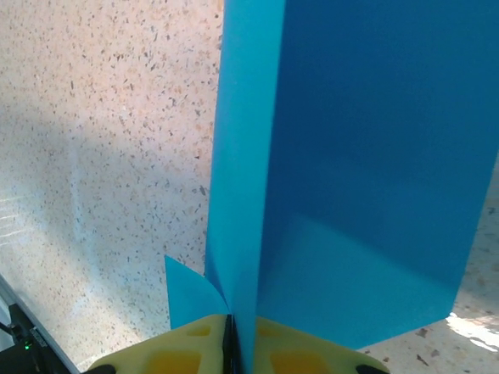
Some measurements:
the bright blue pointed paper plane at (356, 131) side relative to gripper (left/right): right
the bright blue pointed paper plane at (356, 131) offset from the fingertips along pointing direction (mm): 27
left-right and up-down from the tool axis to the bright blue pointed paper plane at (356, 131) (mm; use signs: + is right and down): [35, -50]
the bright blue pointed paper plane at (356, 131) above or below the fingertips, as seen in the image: above
